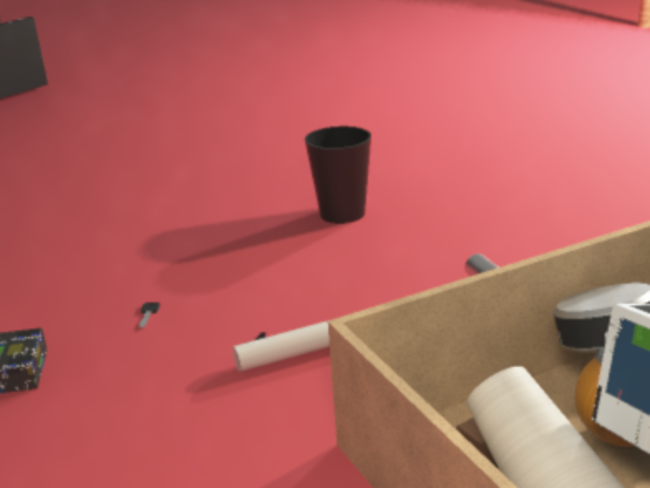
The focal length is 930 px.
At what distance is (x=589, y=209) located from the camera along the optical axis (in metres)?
1.15

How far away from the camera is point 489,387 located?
65.8cm

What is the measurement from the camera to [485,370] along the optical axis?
803 mm

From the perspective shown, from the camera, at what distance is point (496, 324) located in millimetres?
788

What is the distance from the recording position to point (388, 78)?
1.71 metres

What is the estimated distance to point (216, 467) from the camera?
2.468 feet

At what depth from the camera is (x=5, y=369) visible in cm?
85.9

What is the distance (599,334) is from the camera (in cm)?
73.1
